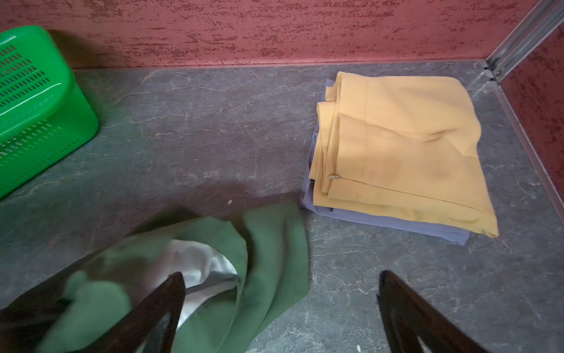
From the jaws, how far left or right is the bright green perforated basket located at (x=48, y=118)? (Unit: m)
0.351 metres left, more or less.
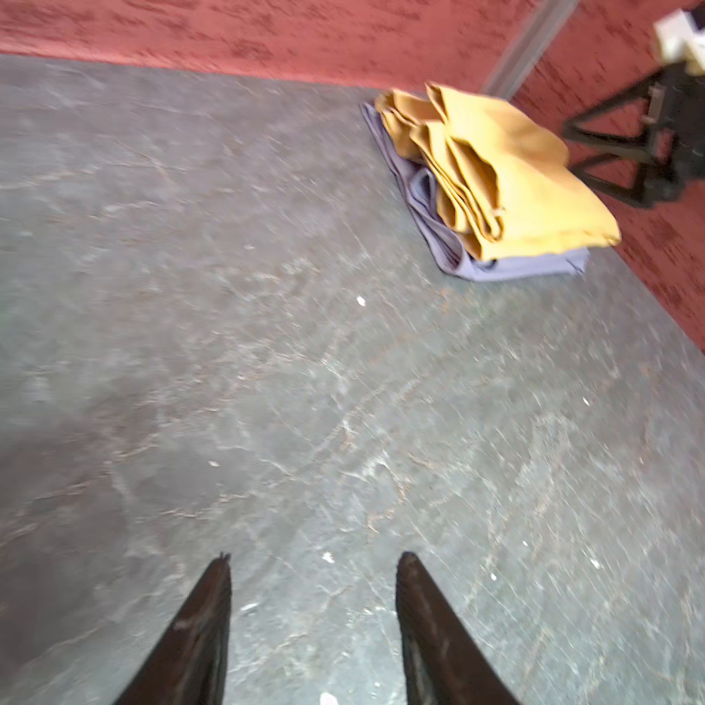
From the jaws, how far left or right is the cloth located at (x=520, y=209)? (Unit: m)
0.195 metres right, more or less.
